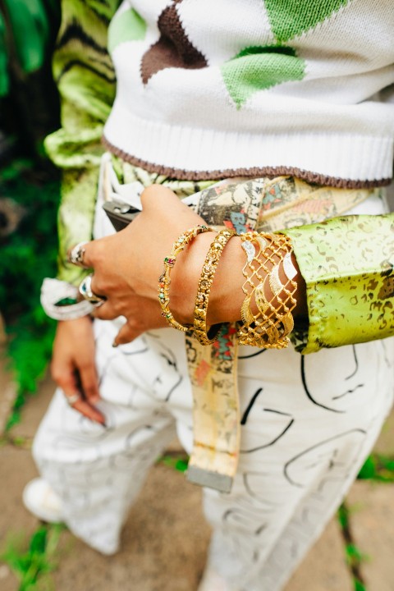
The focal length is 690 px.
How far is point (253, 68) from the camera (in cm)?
42.4
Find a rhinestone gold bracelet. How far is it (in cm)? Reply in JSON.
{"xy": [207, 288], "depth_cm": 40.4}
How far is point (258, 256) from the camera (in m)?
0.41
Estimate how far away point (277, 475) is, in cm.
54.3
